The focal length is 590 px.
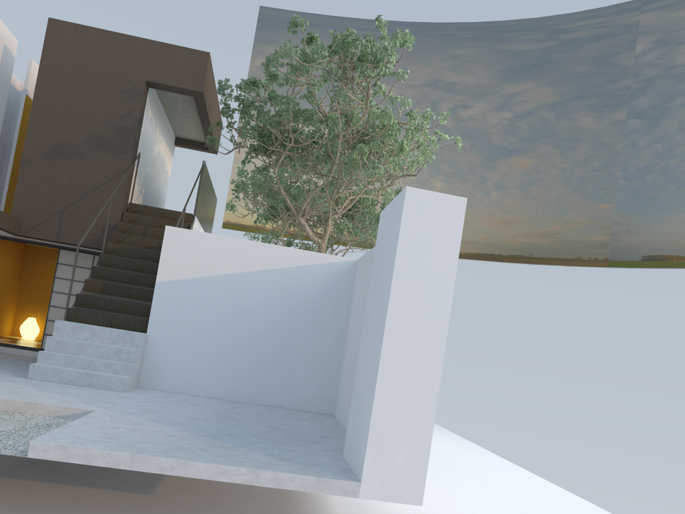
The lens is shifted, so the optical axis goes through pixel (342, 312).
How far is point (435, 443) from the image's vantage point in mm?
12646

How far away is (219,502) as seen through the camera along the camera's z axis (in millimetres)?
5903

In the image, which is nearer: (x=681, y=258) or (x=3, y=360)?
(x=3, y=360)

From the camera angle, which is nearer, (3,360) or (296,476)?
(296,476)

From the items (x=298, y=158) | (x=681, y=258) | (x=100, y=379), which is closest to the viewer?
(x=100, y=379)

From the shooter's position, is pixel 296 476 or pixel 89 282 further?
pixel 89 282

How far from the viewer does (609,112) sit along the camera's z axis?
1925 centimetres

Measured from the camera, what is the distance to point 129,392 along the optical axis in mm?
7330

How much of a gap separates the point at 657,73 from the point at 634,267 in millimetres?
6169

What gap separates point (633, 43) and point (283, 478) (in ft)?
66.7

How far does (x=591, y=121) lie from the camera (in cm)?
1960

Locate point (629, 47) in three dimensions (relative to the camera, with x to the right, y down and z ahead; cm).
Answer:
(931, -858, 1914)

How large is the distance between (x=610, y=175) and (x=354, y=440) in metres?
17.3

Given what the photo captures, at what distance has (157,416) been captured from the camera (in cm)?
586

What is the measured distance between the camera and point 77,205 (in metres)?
10.0

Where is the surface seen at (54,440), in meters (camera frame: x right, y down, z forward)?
(-2.03, 0.90, 4.16)

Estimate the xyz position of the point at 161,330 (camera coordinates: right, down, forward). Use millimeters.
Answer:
(-2480, 239, 8094)

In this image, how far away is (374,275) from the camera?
520 cm

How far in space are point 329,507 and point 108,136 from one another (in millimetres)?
7466

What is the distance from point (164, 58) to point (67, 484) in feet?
25.2

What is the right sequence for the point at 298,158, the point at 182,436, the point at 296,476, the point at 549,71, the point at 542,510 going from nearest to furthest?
the point at 296,476 < the point at 182,436 < the point at 542,510 < the point at 298,158 < the point at 549,71

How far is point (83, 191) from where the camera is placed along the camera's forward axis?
1006cm

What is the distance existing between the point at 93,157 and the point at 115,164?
38 centimetres
